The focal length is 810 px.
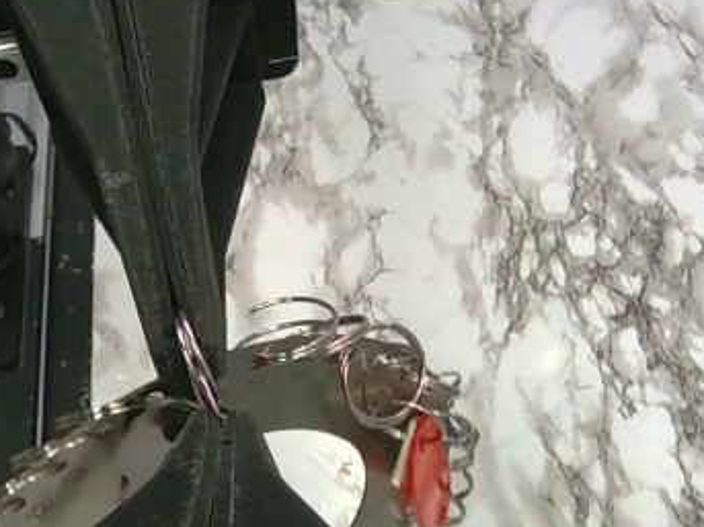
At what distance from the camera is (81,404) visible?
526mm

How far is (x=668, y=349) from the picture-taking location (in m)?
0.572

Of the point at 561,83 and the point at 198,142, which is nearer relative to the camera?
the point at 198,142

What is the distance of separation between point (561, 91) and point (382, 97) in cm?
14.8

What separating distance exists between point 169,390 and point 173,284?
22 mm

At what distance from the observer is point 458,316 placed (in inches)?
22.74

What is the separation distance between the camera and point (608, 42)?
0.736 metres

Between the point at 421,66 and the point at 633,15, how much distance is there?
0.653 ft

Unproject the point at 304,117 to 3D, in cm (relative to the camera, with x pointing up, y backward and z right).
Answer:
(11.9, -67.3, -4.0)

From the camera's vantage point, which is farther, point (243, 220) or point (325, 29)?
point (325, 29)

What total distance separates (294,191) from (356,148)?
0.213ft

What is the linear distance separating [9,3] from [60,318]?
459 mm

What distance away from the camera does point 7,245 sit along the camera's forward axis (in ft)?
1.840

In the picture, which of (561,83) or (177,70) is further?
(561,83)

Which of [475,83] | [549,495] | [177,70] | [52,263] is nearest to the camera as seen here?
[177,70]

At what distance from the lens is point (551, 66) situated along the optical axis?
0.717 metres

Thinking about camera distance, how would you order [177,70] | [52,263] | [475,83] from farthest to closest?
[475,83], [52,263], [177,70]

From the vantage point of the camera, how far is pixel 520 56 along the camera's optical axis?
722 millimetres

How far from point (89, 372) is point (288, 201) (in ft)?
0.654

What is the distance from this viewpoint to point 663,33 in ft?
2.440

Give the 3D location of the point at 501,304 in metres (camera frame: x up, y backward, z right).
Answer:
(-0.030, -0.585, 0.105)

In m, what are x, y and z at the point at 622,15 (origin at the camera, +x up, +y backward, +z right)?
(0.217, -0.755, 0.236)

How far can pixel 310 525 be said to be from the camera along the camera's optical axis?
0.293ft
